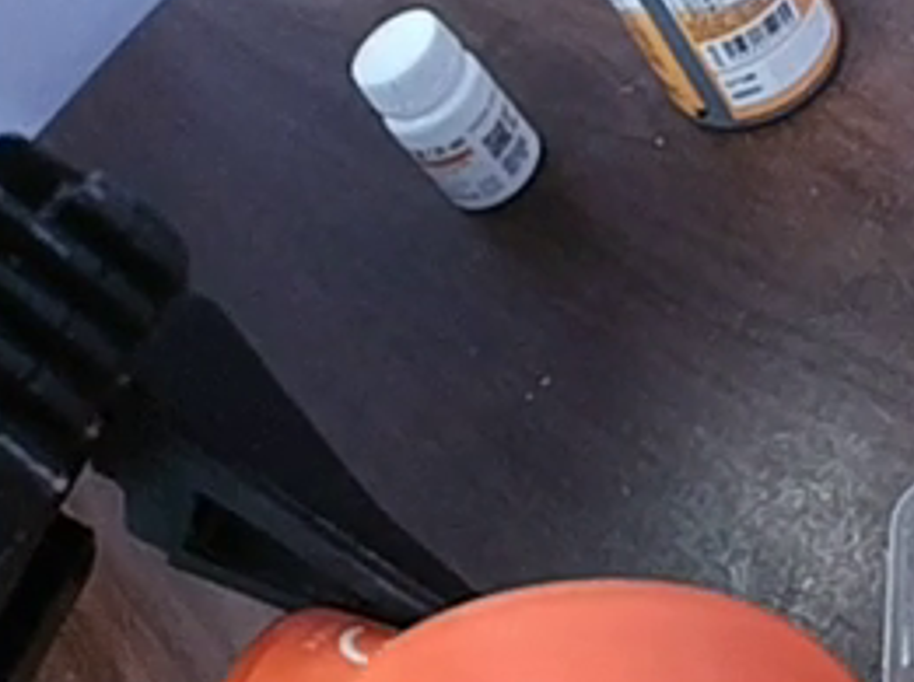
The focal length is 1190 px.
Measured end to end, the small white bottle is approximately 63 mm.
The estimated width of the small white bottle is 32 mm.
